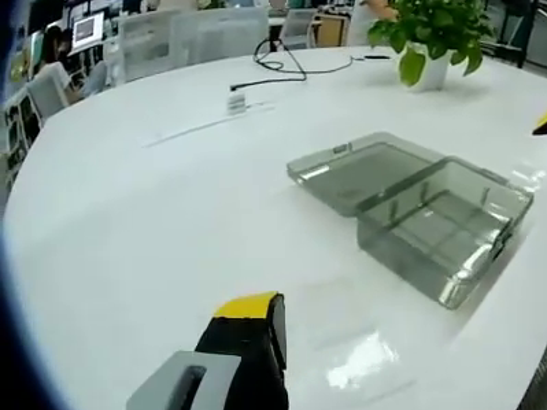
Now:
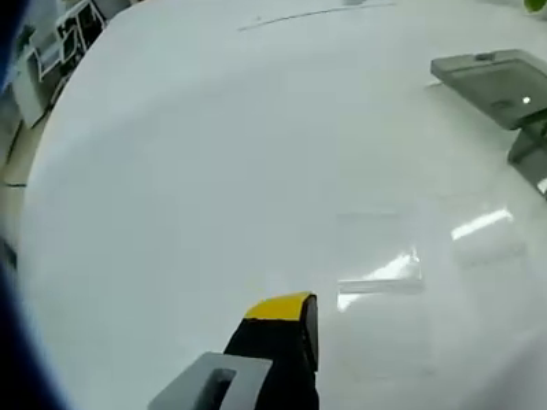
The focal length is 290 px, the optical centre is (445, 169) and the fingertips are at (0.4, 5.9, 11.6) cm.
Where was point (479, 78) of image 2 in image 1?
[333, 172]
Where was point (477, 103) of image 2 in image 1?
[325, 198]
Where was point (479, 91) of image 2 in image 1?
[327, 185]
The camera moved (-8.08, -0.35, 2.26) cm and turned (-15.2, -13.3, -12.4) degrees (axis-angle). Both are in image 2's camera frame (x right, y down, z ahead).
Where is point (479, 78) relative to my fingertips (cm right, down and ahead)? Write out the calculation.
In image 1: (333, 172)
Lens distortion: too large to triangulate
Depth by eye ≈ 30.0 cm
Right of the camera ≈ 3.6 cm
Down from the camera ≈ -9.7 cm
Offset = (right, down, depth) - fingertips = (3.6, -9.7, 30.0) - (0.4, 5.9, 11.6) = (3.2, -15.6, 18.4) cm
If I closed now, would that point be between the fingertips? no
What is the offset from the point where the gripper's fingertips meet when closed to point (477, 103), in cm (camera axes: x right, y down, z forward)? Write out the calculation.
In image 1: (325, 198)
Lens distortion: too large to triangulate
Depth by eye ≈ 25.7 cm
Right of the camera = (x - centre x) * depth / focal length = (477 - 445) * 25.7 / 290 = 2.8 cm
Down from the camera = (y - centre y) * depth / focal length = (103 - 169) * 25.7 / 290 = -5.8 cm
Offset = (right, down, depth) - fingertips = (2.8, -5.8, 25.7) - (0.4, 5.9, 11.6) = (2.4, -11.7, 14.1) cm
If I closed now, would that point be between the fingertips? no
